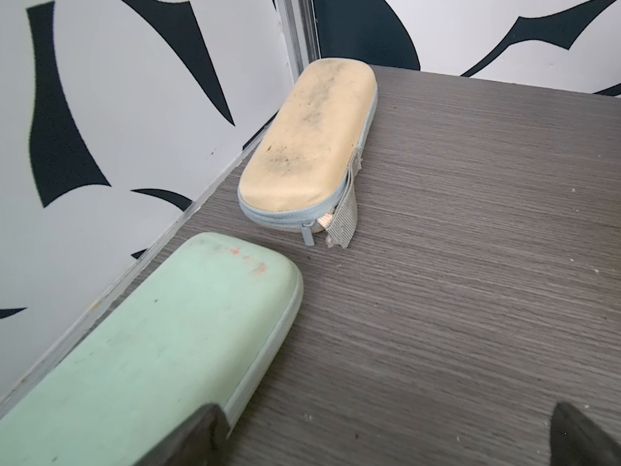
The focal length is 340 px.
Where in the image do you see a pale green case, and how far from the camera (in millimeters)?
(150, 372), 153 millimeters

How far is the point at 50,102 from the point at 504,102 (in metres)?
0.368

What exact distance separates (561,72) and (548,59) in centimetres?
2.2

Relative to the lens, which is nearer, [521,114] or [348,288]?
[348,288]

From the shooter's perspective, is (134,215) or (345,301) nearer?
(345,301)

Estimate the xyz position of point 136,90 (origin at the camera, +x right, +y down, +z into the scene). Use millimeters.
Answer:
(-132, -106, 304)

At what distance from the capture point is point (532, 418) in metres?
0.140

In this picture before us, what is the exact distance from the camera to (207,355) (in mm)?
154

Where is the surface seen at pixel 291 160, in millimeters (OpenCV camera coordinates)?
(-10, -45, 230)

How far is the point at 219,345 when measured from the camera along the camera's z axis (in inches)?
6.16

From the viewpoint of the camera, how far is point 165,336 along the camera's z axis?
163 mm

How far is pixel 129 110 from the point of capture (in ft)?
0.993

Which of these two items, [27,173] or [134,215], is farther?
[134,215]

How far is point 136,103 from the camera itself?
12.06 inches

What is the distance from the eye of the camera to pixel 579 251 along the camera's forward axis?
0.616 feet

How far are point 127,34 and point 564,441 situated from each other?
1.141 ft

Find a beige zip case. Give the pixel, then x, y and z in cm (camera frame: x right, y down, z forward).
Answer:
[311,144], at (0.3, -5.7, 23.6)

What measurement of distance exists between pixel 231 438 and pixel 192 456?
8.8cm

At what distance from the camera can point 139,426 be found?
0.140 m
